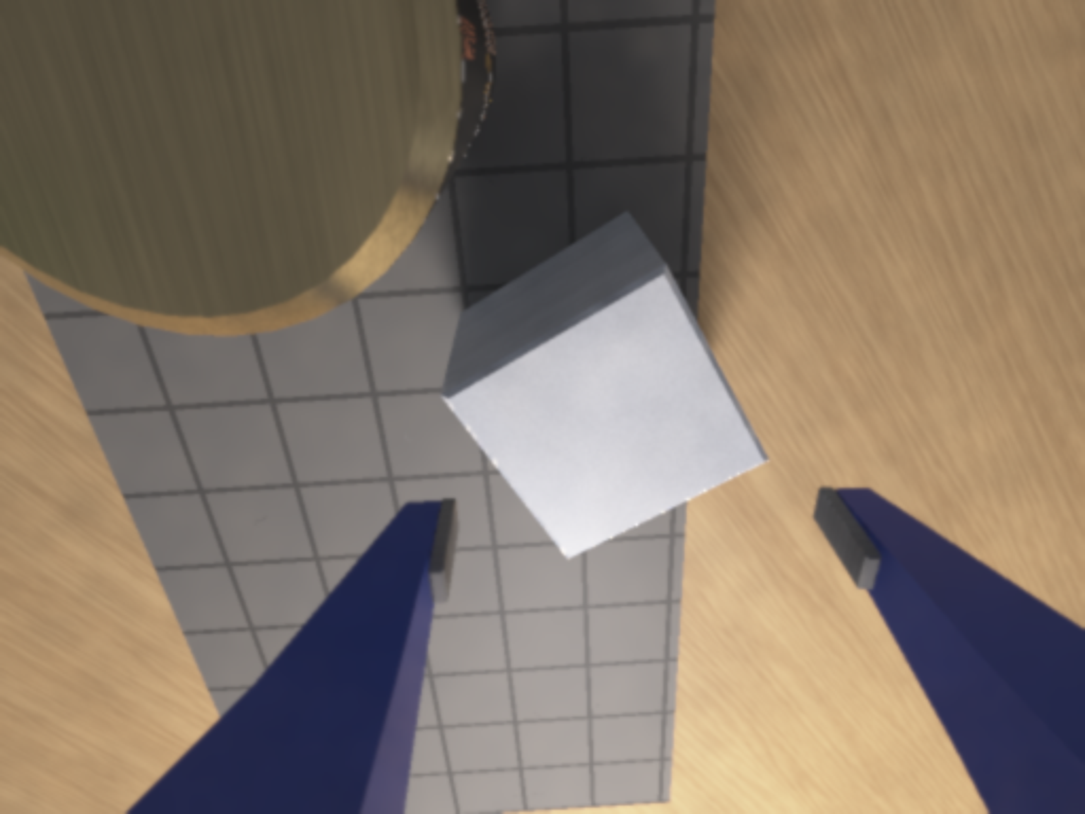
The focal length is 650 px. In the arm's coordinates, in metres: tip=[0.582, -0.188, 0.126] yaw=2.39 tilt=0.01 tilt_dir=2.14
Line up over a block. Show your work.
Block: at (598, 391)
Spot straight below the gripper: (605, 388)
Error right in the image ≈ -0.001 m
Error up in the image ≈ 0.000 m
Image right, in the arm's axes = (cos(yaw), sin(yaw)) = (cos(2.39), sin(2.39)) = (-0.731, 0.683)
Image up, in the arm's axes = (-sin(yaw), cos(yaw)) = (-0.683, -0.731)
Move = error right × image right + error up × image up = -0.001 × (-0.731, 0.683) + 0.000 × (-0.683, -0.731) = (0.001, -0.001) m
New position = tip + move = (0.582, -0.188) + (0.001, -0.001) = (0.583, -0.189) m
Length of the move = √(0.001² + (-0.001)²) = 0.001 m
Already lined up (within 0.02 m)? 0.001 < 0.02, so yes
